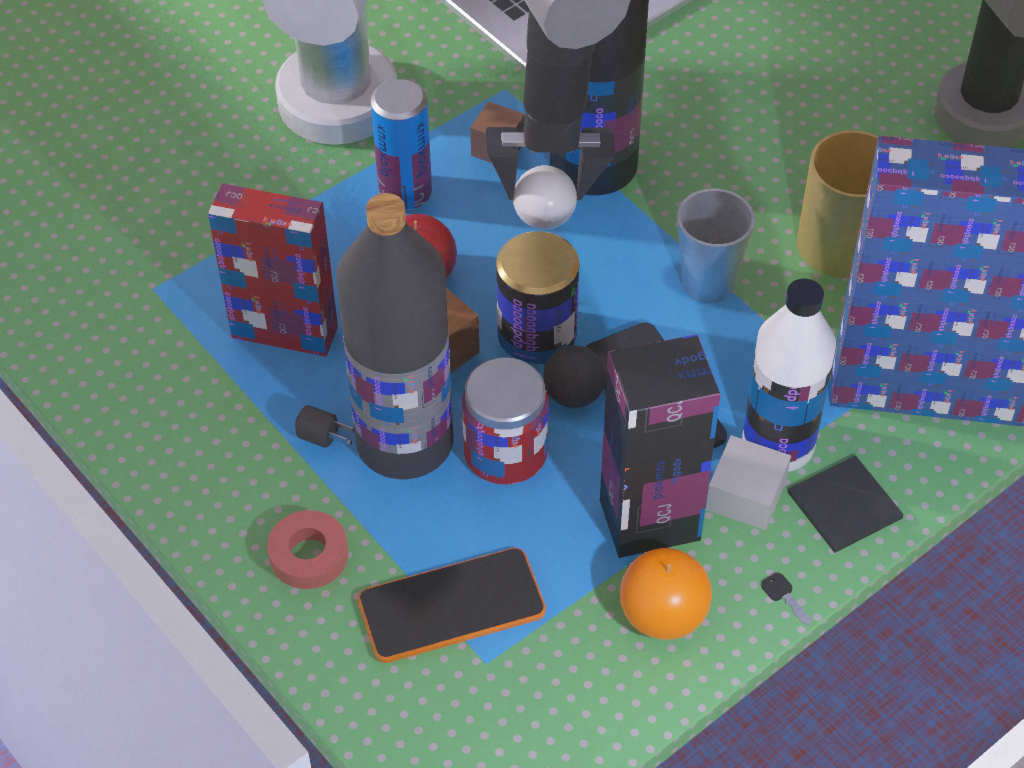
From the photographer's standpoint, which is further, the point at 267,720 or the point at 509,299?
the point at 509,299

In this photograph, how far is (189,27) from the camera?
2.10m

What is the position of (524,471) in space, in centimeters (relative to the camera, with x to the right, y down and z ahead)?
(1.1, 7.7, 173.4)

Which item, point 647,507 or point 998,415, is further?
point 998,415

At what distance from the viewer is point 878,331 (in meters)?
1.71

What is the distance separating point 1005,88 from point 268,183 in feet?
2.41

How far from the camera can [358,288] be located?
1.57m

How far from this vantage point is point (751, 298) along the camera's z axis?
1.88 metres

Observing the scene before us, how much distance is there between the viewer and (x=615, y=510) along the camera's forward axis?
5.492ft

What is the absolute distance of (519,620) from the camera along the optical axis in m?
1.66

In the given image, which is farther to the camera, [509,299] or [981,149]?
[509,299]

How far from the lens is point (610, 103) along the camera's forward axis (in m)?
1.86

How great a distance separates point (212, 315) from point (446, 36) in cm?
43.4

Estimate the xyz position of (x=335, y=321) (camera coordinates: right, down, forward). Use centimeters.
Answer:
(-16.5, -5.8, 184.4)

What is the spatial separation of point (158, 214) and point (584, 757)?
0.71 meters

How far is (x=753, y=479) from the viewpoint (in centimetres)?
170.7

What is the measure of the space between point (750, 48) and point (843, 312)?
0.43 m
